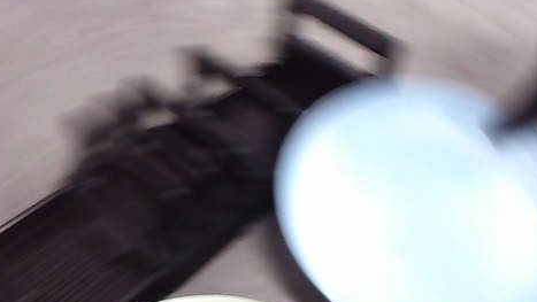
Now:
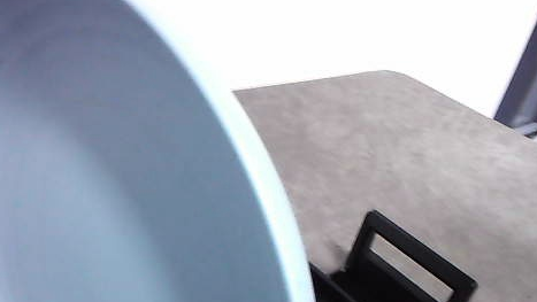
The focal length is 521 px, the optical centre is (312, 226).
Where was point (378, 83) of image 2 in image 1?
out of view
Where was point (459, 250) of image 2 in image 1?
[416, 19]
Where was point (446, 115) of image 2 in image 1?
out of view
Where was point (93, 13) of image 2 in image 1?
out of view
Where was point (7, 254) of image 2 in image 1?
out of view
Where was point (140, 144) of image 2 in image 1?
out of view
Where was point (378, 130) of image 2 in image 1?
out of view
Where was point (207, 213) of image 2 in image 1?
out of view
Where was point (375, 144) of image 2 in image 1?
out of view
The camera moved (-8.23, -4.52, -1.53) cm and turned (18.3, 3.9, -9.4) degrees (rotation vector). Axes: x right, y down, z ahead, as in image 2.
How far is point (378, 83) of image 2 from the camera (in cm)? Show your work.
Match in image 1: out of view, so can't triangulate
Estimated depth ≈ 100.8 cm
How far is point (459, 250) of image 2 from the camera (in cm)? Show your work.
Match in image 1: (416, 19)
Lens distortion: small
Corrected for the turn = (416, 19) rotated by (-18.3, -3.9, 9.4) degrees = (391, 211)
Shift in x = 391 − 459 = -68 px
Pixels from centre = 391 − 312 = 79 px
Depth = (focal length × move right − pixels from centre × move ahead) ÷ shift = (521 × (-8.23) − 79 × (-1.53)) ÷ (-68) = (-4287.83 − (-120.87)) ÷ (-68) = -4166.96 ÷ (-68) = 61.3 cm
